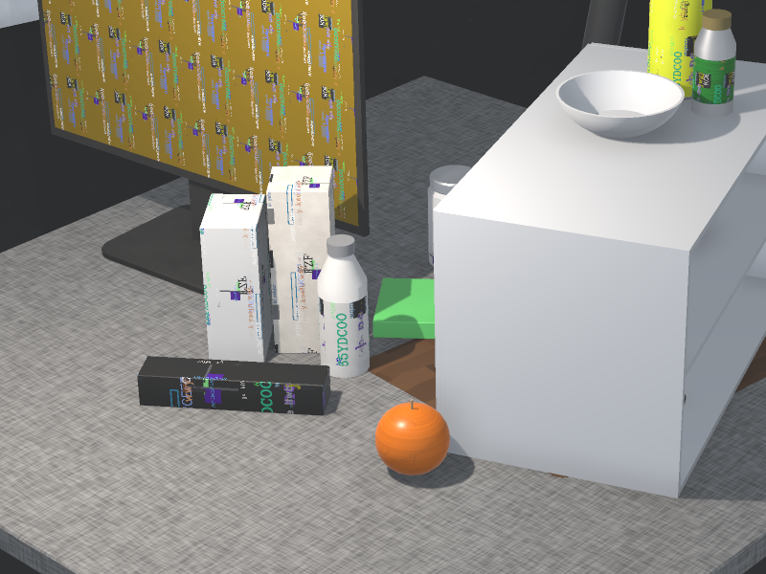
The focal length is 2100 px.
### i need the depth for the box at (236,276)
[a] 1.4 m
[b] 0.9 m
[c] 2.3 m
c

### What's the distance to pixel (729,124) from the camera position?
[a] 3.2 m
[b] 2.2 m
b

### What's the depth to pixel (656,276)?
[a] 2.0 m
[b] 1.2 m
a

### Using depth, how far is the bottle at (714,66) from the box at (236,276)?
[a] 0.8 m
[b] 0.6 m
b

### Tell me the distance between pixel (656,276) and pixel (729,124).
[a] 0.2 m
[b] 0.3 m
b

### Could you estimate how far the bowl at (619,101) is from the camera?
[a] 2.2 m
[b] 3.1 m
a

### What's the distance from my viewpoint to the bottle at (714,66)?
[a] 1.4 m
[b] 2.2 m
b

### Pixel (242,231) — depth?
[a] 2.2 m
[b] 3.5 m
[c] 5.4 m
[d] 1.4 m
a

